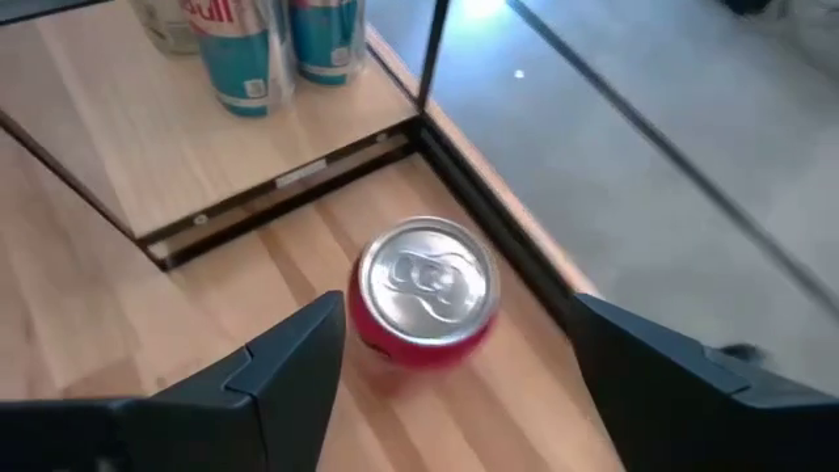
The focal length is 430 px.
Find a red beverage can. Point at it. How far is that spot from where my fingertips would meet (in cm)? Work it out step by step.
Where the fingertips would meet: at (469, 310), depth ≈ 10.9 cm
Red beverage can: at (424, 277), depth ≈ 17.0 cm
Ahead = object depth - fingertip depth = 17.0 - 10.9 = 6.1 cm
Right of the fingertips ≈ -1.2 cm
Down from the fingertips ≈ -0.3 cm
Distance = √(ahead² + right² + down²) = √(6.1² + (-1.2)² + (-0.3)²) = 6.2 cm
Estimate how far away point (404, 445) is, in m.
0.252
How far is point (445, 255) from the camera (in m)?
0.176
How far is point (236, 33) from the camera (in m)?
0.229
